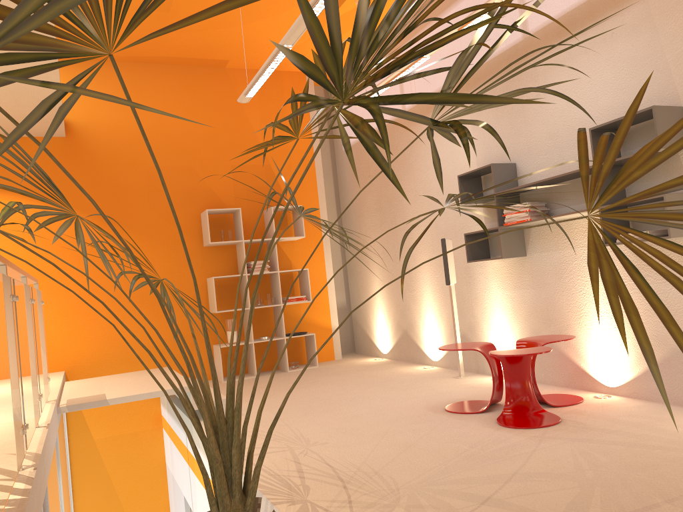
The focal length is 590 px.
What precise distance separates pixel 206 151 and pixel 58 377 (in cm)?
310

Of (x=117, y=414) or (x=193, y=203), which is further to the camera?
(x=193, y=203)

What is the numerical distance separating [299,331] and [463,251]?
271 cm

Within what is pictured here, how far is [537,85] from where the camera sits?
4668 mm

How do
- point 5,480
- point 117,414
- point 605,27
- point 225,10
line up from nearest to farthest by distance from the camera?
point 225,10 → point 5,480 → point 605,27 → point 117,414

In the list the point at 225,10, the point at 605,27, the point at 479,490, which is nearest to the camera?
the point at 225,10

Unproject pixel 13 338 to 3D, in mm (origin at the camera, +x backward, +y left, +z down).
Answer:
(-2346, 1303, 327)

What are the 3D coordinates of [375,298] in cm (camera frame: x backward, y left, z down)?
(-751, -44, 54)

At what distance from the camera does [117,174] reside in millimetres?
6846

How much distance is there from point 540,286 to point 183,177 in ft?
14.4

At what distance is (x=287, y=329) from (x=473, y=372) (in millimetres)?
2661

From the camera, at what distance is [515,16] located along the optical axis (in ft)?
15.8

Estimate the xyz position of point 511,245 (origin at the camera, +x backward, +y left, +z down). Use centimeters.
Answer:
(-487, -140, -9)

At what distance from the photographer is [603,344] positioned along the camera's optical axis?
4.26 metres

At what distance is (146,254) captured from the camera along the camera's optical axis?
690 centimetres

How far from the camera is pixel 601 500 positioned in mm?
2425

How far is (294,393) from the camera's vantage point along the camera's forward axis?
560 centimetres

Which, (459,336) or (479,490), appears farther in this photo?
(459,336)

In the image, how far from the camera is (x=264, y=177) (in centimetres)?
756

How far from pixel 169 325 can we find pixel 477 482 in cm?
180

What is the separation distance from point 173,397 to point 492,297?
3.36 meters

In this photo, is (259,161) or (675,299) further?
(259,161)

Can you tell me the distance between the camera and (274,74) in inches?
304
